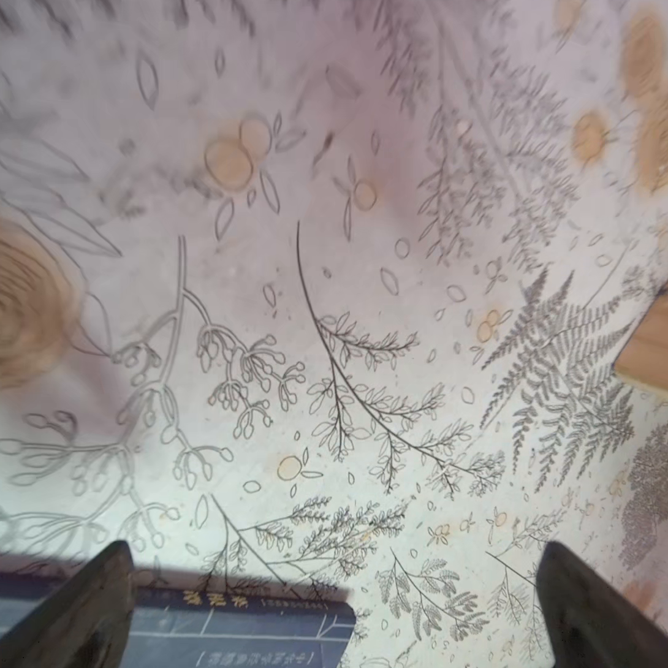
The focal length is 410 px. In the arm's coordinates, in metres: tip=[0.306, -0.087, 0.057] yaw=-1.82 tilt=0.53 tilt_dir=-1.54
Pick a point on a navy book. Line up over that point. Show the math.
Navy book: at (243, 637)
Spot straight below the gripper: (270, 446)
Offset right in the image ≈ -0.015 m
Offset up in the image ≈ -0.065 m
Image right, in the arm's axes = (cos(yaw), sin(yaw)) = (cos(-1.82), sin(-1.82)) = (-0.247, -0.969)
Image up, in the arm's axes = (-sin(yaw), cos(yaw)) = (0.969, -0.247)
Move = offset right × image right + offset up × image up = -0.015 × (-0.247, -0.969) + (-0.065) × (0.969, -0.247) = (-0.059, 0.031) m
Goal = tip + move = (0.306, -0.087) + (-0.059, 0.031) = (0.247, -0.056) m
Length of the move = √((-0.059)² + 0.031²) = 0.067 m
Already lined up (within 0.02 m)? 0.067 ≥ 0.02, so no
